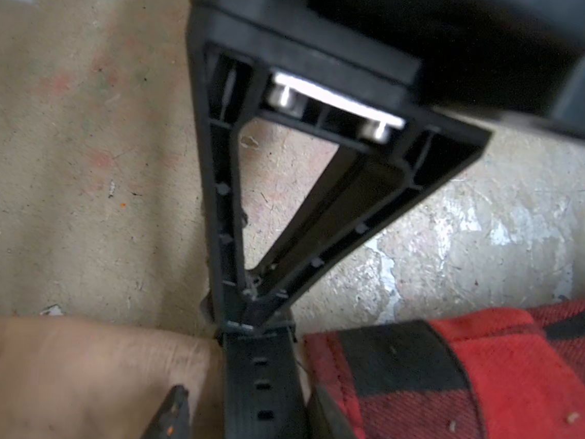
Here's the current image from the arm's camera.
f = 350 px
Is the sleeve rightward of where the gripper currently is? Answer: Yes
